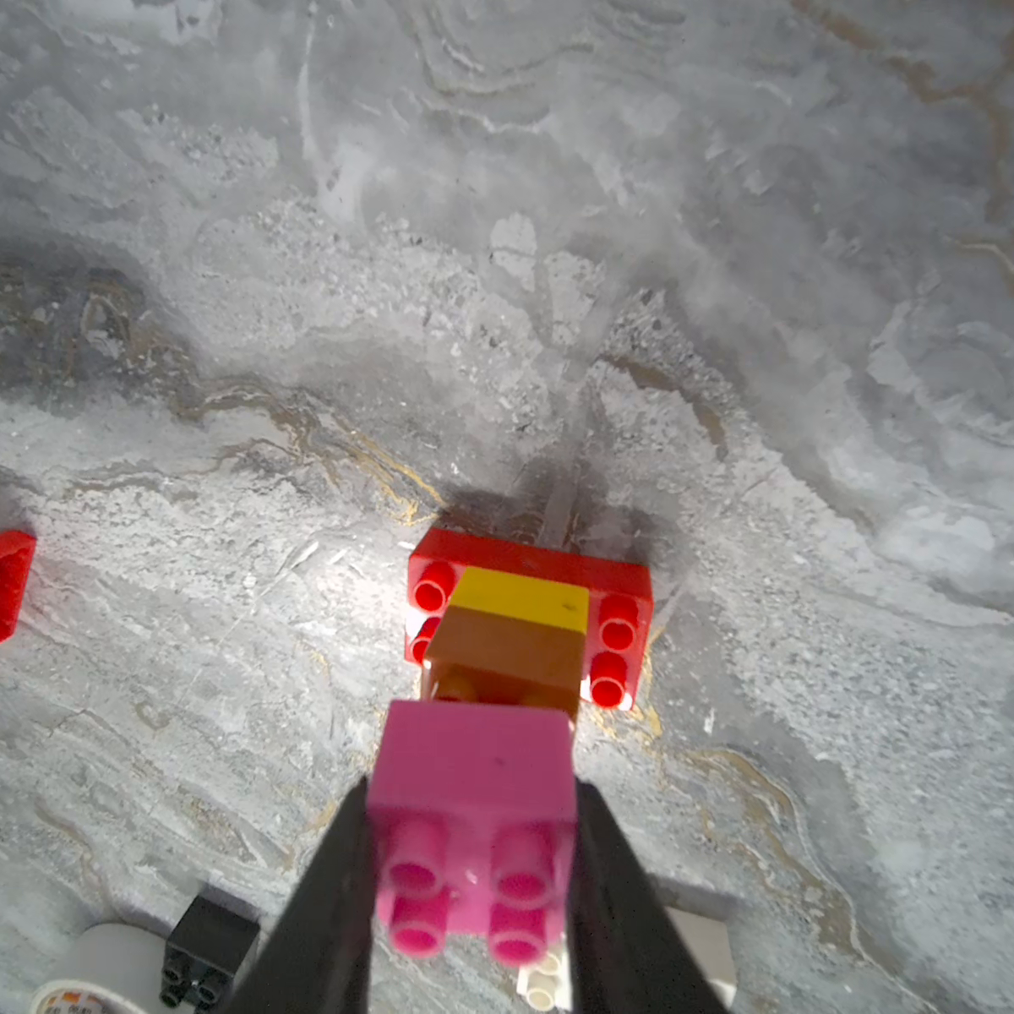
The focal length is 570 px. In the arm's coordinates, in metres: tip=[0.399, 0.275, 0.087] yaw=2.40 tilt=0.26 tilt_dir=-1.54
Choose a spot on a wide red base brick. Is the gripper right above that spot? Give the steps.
Wide red base brick: pixel (531, 552)
Spot straight below the gripper: (481, 819)
Offset right in the image ≈ 0.001 m
Offset up in the image ≈ 0.017 m
Image right, in the arm's axes = (cos(yaw), sin(yaw)) = (cos(2.40), sin(2.40)) = (-0.737, 0.675)
Image up, in the arm's axes = (-sin(yaw), cos(yaw)) = (-0.675, -0.737)
Move = offset right × image right + offset up × image up = 0.001 × (-0.737, 0.675) + 0.017 × (-0.675, -0.737) = (-0.012, -0.012) m
New position = tip + move = (0.399, 0.275) + (-0.012, -0.012) = (0.387, 0.263) m
Distance to move = √((-0.012)² + (-0.012)²) = 0.017 m
Lined up (within 0.02 m)? 0.017 < 0.02, so yes
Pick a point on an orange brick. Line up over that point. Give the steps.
Orange brick: pixel (508, 655)
Spot straight below the gripper: (481, 819)
Offset right in the image ≈ 0.000 m
Offset up in the image ≈ 0.010 m
Image right, in the arm's axes = (cos(yaw), sin(yaw)) = (cos(2.40), sin(2.40)) = (-0.737, 0.675)
Image up, in the arm's axes = (-sin(yaw), cos(yaw)) = (-0.675, -0.737)
Move = offset right × image right + offset up × image up = 0.000 × (-0.737, 0.675) + 0.010 × (-0.675, -0.737) = (-0.007, -0.007) m
New position = tip + move = (0.399, 0.275) + (-0.007, -0.007) = (0.392, 0.268) m
Distance to move = √((-0.007)² + (-0.007)²) = 0.010 m
Already lined up (within 0.02 m)? 0.010 < 0.02, so yes
